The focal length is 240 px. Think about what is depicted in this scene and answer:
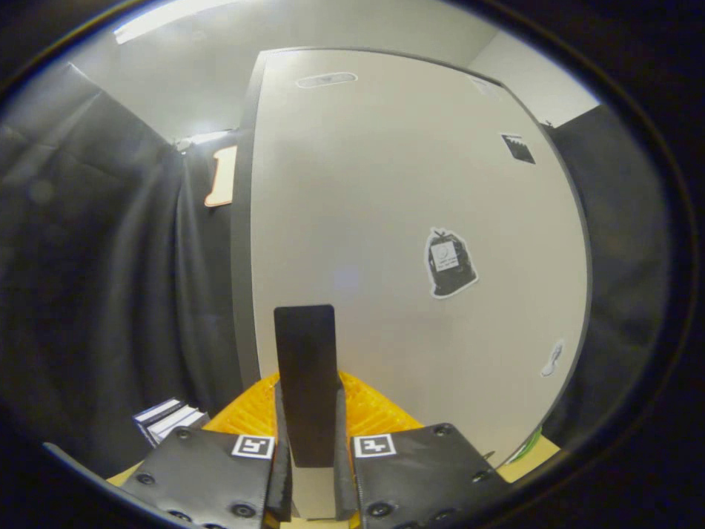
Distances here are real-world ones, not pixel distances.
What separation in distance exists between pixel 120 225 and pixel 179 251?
0.216 meters

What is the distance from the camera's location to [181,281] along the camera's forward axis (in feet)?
1.885

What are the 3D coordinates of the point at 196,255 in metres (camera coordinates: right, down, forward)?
(-0.453, -0.035, 0.604)

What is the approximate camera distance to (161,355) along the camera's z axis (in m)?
0.463

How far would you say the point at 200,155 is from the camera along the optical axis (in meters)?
0.670

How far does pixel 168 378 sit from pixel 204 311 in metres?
0.260

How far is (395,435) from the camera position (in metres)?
0.067

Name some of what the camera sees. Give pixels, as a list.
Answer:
- flat black upright handle (305, 354)
- shoe cabinet door (414, 191)

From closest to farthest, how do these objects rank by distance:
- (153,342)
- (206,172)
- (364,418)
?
(364,418) < (153,342) < (206,172)

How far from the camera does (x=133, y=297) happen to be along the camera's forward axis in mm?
446

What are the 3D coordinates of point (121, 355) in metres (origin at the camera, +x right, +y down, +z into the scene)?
(-0.574, 0.263, 0.361)

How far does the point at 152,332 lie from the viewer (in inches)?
18.35

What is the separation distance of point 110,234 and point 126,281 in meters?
0.165

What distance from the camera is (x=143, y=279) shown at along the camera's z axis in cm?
48.4

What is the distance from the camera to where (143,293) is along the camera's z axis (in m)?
0.476

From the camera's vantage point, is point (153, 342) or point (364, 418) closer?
point (364, 418)

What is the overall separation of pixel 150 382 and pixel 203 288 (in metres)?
0.363
